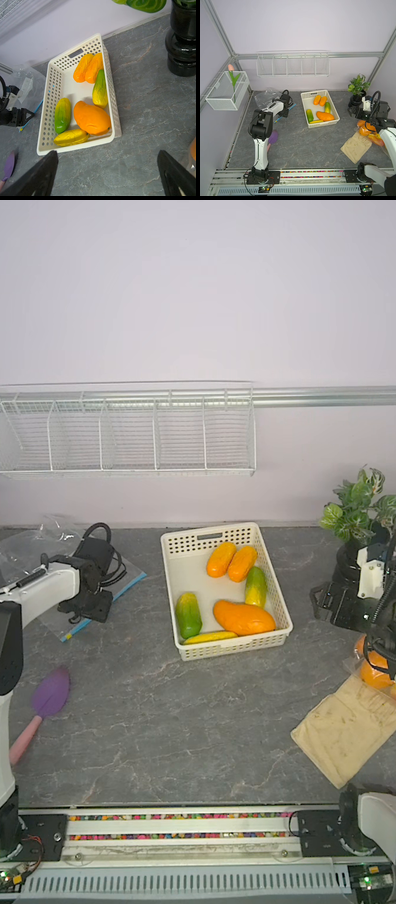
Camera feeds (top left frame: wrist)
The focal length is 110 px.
In the photo, the mango seen at 92,118 is found to the left of the gripper.
The forward offset of the mango seen at 92,118 from the gripper's fingertips along the gripper's pointing direction is 0.179 meters.
